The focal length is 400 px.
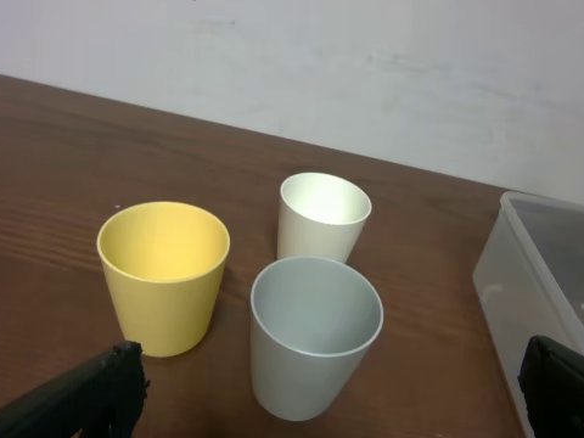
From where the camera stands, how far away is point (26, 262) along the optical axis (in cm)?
32.3

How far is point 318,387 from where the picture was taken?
21.9 cm

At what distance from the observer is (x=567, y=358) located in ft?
0.24

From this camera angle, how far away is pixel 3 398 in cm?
23.8

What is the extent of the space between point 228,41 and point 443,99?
0.992 feet

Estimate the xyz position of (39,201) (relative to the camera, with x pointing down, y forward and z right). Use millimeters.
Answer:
(-16, 386, -234)

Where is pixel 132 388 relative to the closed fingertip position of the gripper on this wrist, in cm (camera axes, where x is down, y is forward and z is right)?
(0.7, 0.4, -4.6)

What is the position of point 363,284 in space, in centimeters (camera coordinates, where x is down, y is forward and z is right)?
(4.0, 24.1, 4.4)

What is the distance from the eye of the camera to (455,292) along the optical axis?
0.38 metres

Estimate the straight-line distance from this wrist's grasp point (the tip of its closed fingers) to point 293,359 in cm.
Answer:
11.1

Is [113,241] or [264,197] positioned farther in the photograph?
[264,197]

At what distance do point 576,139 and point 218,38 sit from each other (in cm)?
52.5

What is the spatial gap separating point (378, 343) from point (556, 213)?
213mm

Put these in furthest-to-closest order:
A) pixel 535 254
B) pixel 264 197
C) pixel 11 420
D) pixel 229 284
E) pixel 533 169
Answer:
pixel 533 169, pixel 264 197, pixel 229 284, pixel 535 254, pixel 11 420

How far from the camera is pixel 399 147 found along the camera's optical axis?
58.1cm

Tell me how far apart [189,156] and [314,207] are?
0.23 m

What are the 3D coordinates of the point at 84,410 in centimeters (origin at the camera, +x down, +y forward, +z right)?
(3.8, 8.1, -4.1)

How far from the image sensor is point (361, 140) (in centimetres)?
58.3

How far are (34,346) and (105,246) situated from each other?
9.0 cm

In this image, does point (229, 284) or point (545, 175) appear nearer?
point (229, 284)

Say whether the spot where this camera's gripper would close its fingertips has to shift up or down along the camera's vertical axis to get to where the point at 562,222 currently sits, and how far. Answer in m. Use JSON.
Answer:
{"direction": "up", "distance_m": 0.031}

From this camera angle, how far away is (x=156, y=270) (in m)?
0.29

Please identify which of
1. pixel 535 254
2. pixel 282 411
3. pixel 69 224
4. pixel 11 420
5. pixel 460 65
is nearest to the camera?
pixel 11 420

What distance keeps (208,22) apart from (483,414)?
20.77 inches

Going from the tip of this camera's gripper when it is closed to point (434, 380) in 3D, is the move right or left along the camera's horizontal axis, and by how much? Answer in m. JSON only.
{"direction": "right", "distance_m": 0.102}

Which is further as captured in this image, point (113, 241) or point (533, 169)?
point (533, 169)

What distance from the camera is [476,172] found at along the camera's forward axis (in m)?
0.59
